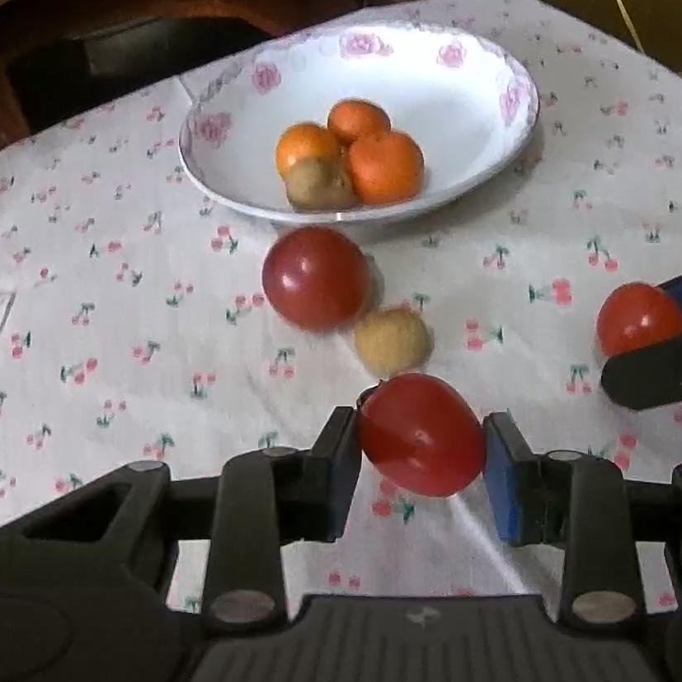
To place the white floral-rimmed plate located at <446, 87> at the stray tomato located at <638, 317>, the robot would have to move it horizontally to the right in the image.
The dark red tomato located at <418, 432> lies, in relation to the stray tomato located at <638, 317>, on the left side of it in the image.
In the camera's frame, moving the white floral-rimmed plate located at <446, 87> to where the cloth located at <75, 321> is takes 18 centimeters to the left, 13 centimeters down and 9 centimeters back.
